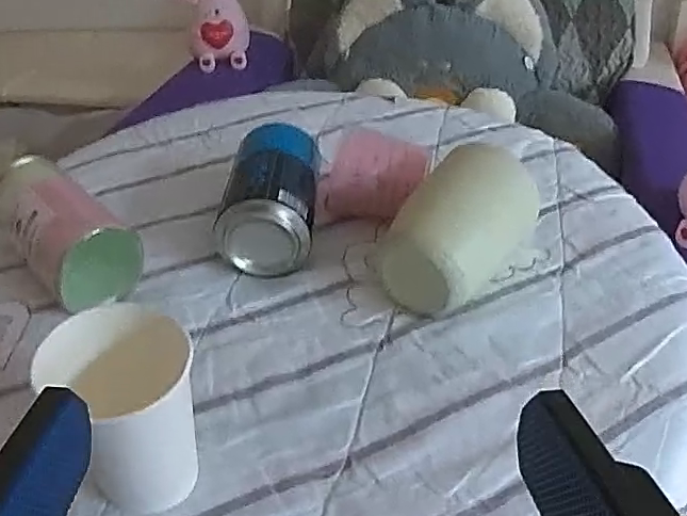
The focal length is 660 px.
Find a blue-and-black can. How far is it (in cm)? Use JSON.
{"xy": [262, 230], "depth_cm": 41.9}
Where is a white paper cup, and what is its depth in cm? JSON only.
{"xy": [120, 355], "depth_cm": 29.1}
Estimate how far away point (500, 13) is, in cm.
102.8
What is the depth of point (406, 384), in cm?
35.2
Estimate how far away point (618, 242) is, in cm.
44.3
